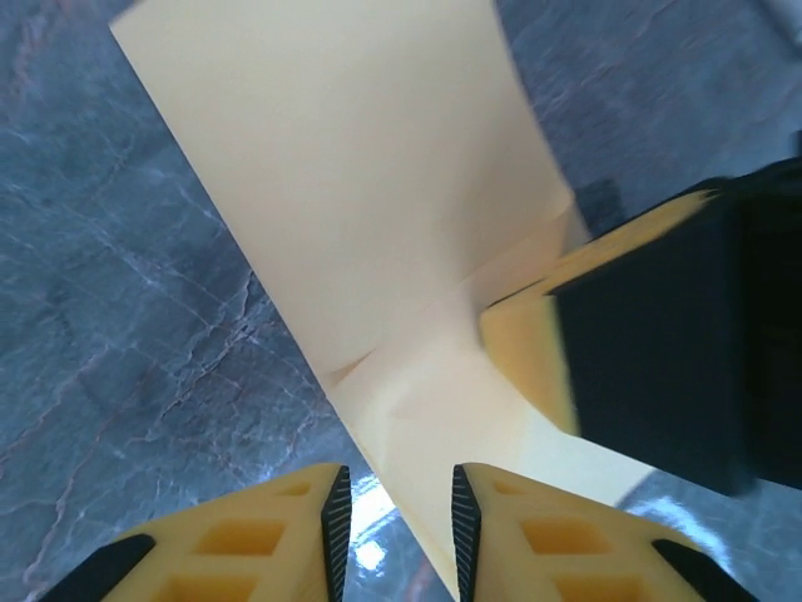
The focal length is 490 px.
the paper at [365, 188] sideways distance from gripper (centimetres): 1.0 to the left
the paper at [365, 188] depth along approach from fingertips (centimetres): 6.5
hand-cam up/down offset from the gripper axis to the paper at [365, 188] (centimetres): 4.1 up
